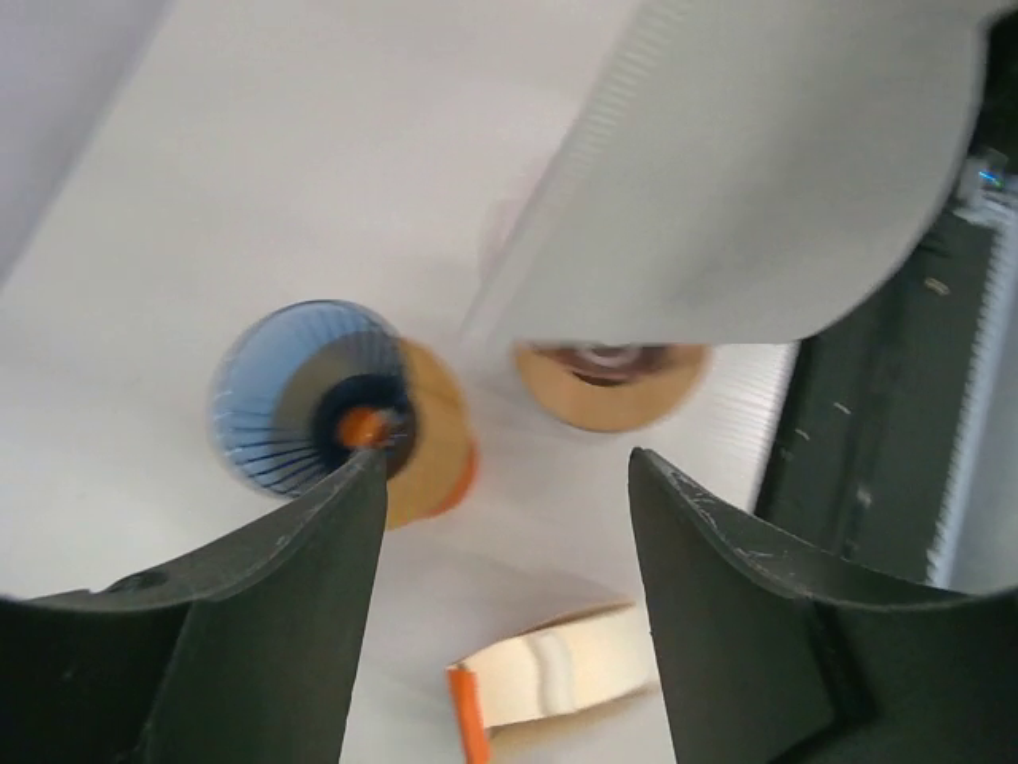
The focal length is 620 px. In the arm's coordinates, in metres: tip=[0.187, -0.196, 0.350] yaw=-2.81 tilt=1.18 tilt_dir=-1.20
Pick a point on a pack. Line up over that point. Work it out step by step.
Pack: pixel (555, 677)
Going straight down, the gripper lands at: (557, 539)
Offset right in the picture ≈ 0.001 m
Offset up in the picture ≈ -0.083 m
Picture right, in the arm's axes = (cos(yaw), sin(yaw)) = (cos(-2.81), sin(-2.81)) = (-0.946, -0.326)
Picture up, in the arm's axes = (-sin(yaw), cos(yaw)) = (0.326, -0.946)
Move = offset right × picture right + offset up × picture up = 0.001 × (-0.946, -0.326) + (-0.083) × (0.326, -0.946) = (-0.028, 0.078) m
Target = tip + move = (0.187, -0.196) + (-0.028, 0.078) = (0.159, -0.118) m
Length of the move = √((-0.028)² + 0.078²) = 0.083 m
Already lined up (within 0.02 m)? 0.083 ≥ 0.02, so no
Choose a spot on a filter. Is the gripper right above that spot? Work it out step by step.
Filter: pixel (764, 174)
Going straight down, the gripper lands at: (557, 539)
Offset right in the picture ≈ 0.057 m
Offset up in the picture ≈ 0.053 m
Picture right, in the arm's axes = (cos(yaw), sin(yaw)) = (cos(-2.81), sin(-2.81)) = (-0.946, -0.326)
Picture up, in the arm's axes = (-sin(yaw), cos(yaw)) = (0.326, -0.946)
Move = offset right × picture right + offset up × picture up = 0.057 × (-0.946, -0.326) + 0.053 × (0.326, -0.946) = (-0.037, -0.069) m
Target = tip + move = (0.187, -0.196) + (-0.037, -0.069) = (0.150, -0.265) m
Length of the move = √((-0.037)² + (-0.069)²) = 0.078 m
Lined up (within 0.02 m)? 0.078 ≥ 0.02, so no
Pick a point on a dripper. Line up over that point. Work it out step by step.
Dripper: pixel (310, 398)
Going straight down, the gripper lands at: (557, 539)
Offset right in the picture ≈ -0.136 m
Offset up in the picture ≈ 0.072 m
Picture right, in the arm's axes = (cos(yaw), sin(yaw)) = (cos(-2.81), sin(-2.81)) = (-0.946, -0.326)
Picture up, in the arm's axes = (-sin(yaw), cos(yaw)) = (0.326, -0.946)
Move = offset right × picture right + offset up × picture up = -0.136 × (-0.946, -0.326) + 0.072 × (0.326, -0.946) = (0.152, -0.024) m
Target = tip + move = (0.187, -0.196) + (0.152, -0.024) = (0.339, -0.220) m
Length of the move = √(0.152² + (-0.024)²) = 0.154 m
Already lined up (within 0.02 m)? 0.154 ≥ 0.02, so no
